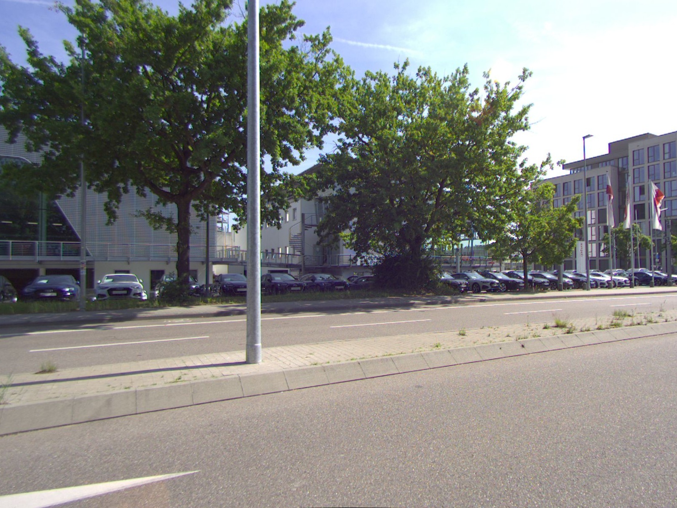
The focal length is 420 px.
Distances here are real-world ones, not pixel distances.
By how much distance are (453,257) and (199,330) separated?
34.4 m

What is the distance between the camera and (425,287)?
73.2ft

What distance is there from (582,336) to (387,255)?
16.7 metres

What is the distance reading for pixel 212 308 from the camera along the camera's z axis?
14242 millimetres

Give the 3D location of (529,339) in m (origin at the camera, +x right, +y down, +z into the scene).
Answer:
(3.11, 1.34, 6.68)

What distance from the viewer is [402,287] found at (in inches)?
863

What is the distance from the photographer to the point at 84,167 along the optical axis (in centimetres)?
1554

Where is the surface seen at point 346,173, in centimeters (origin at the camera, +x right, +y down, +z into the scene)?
(42, -389, 2090)

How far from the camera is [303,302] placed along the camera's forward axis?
16195 millimetres

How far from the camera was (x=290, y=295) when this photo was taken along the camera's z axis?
1862 cm

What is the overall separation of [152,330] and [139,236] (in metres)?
26.4

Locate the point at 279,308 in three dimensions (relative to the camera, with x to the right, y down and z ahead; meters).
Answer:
(-2.14, 1.91, 15.22)

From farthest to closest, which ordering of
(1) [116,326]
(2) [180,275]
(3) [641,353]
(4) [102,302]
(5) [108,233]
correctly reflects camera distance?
(5) [108,233]
(2) [180,275]
(4) [102,302]
(1) [116,326]
(3) [641,353]

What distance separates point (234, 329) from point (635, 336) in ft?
26.8

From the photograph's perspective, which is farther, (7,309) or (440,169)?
(440,169)

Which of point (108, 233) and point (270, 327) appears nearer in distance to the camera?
point (270, 327)

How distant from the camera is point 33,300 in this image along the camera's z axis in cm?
1430

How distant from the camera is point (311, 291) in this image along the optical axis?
64.5 feet

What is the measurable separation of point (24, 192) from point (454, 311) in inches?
609

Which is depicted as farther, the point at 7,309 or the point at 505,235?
the point at 505,235

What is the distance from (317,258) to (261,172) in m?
25.5

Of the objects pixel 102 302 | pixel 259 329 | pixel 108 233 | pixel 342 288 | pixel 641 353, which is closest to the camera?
pixel 641 353

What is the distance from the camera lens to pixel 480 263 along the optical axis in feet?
165
